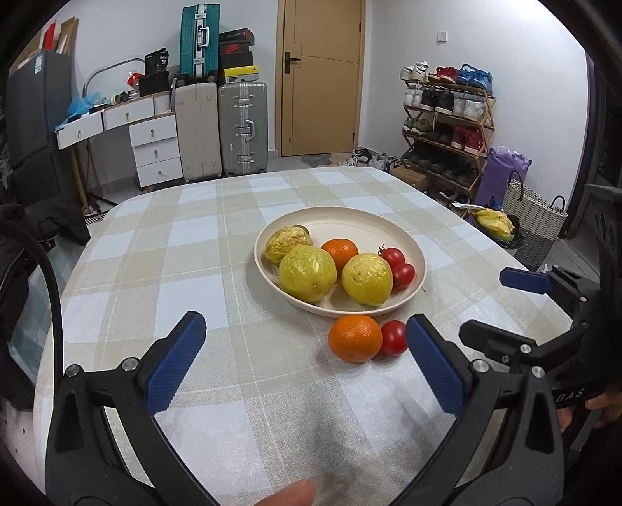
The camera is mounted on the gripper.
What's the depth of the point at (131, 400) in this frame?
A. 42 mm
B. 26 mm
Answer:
A. 42 mm
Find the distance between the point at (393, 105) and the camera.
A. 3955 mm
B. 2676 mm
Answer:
B. 2676 mm
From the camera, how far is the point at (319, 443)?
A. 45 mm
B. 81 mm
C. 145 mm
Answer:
C. 145 mm
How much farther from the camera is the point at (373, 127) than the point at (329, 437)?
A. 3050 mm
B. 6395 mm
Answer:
A. 3050 mm
